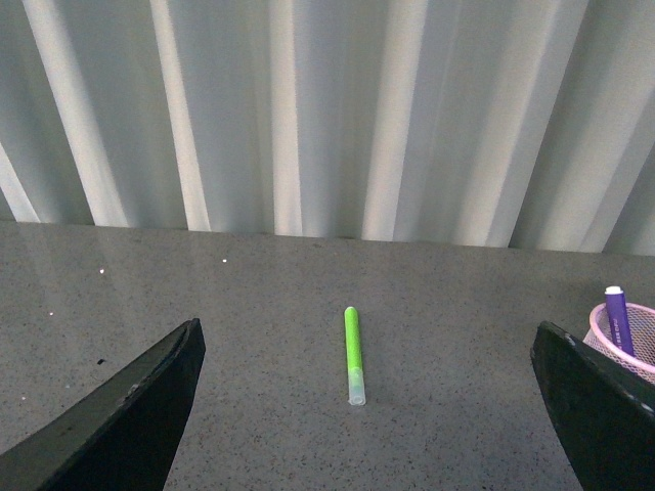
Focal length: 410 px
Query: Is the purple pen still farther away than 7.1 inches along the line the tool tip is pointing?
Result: Yes
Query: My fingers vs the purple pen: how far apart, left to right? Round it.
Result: 10 inches right
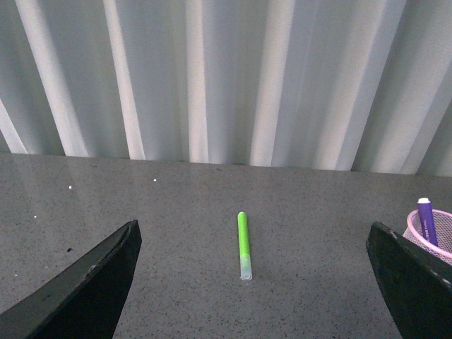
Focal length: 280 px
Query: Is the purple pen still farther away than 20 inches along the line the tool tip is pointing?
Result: No
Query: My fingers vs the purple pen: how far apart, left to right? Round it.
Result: 10 inches right
